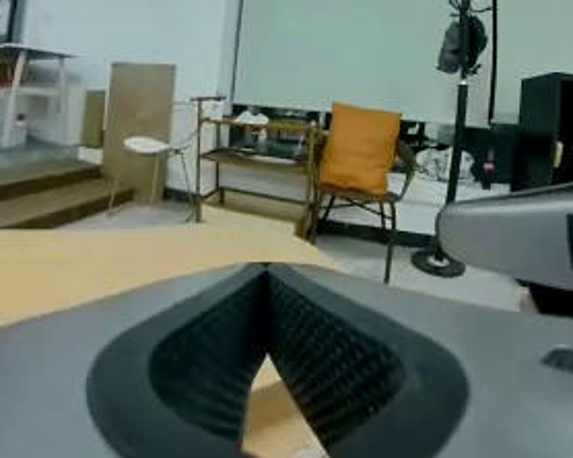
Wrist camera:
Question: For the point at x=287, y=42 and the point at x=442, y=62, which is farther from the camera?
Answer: point at x=287, y=42

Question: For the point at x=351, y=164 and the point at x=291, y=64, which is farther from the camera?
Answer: point at x=291, y=64

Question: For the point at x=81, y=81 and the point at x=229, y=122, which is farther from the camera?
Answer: point at x=81, y=81

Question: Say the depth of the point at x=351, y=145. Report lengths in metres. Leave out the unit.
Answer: 1.63

